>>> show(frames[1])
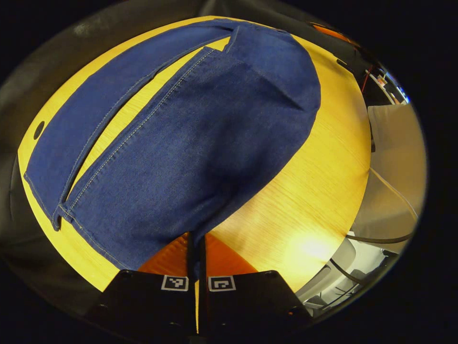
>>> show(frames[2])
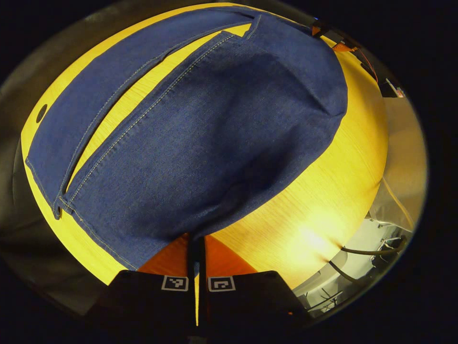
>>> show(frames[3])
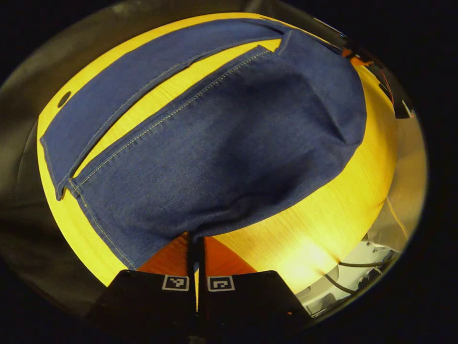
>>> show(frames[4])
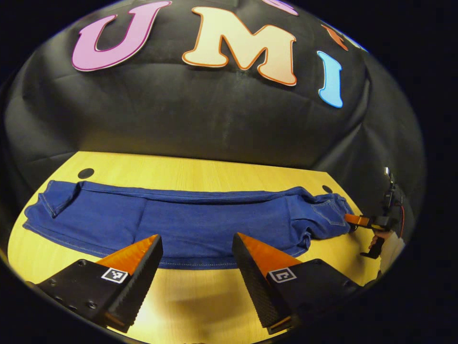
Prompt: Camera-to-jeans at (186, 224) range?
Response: 263 millimetres

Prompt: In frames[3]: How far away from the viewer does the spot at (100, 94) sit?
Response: 131 millimetres

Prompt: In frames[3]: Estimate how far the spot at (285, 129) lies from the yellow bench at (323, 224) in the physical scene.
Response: 119 millimetres

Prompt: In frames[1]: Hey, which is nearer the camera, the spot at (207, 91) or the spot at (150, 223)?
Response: The spot at (150, 223)

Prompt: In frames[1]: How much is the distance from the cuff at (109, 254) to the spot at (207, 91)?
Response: 248 millimetres

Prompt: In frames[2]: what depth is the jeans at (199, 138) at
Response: 128 millimetres

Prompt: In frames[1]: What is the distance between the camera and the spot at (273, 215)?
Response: 143 millimetres

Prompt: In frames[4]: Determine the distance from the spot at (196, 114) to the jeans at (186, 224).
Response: 309 millimetres

